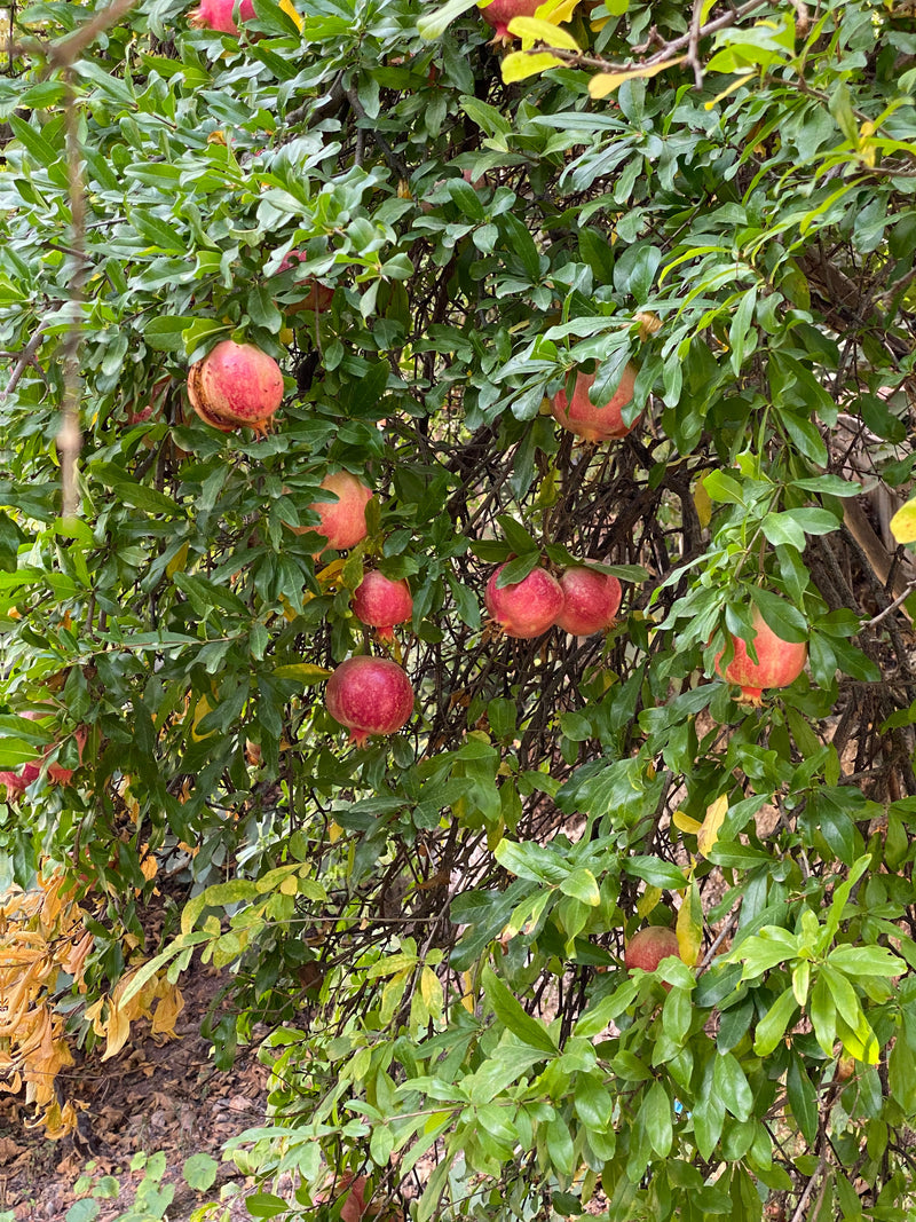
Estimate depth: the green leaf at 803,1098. 1.39 metres
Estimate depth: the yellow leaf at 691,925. 1.49 metres
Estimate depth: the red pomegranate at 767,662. 1.41 metres
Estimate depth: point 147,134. 1.63 metres
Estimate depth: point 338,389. 1.58 metres
